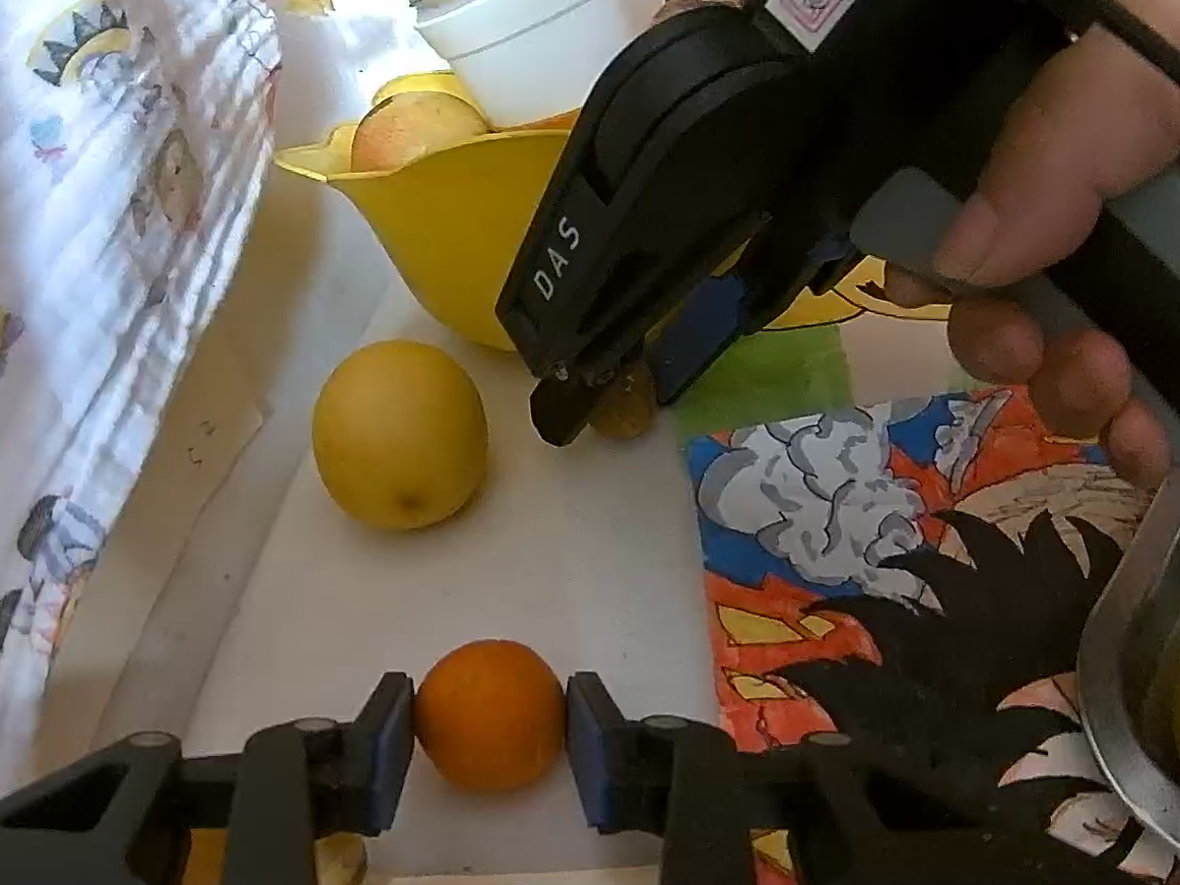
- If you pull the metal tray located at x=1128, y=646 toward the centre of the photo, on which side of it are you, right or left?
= left
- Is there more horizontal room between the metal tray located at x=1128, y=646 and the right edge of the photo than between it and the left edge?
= no
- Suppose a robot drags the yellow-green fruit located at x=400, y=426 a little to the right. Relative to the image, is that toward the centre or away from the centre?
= toward the centre
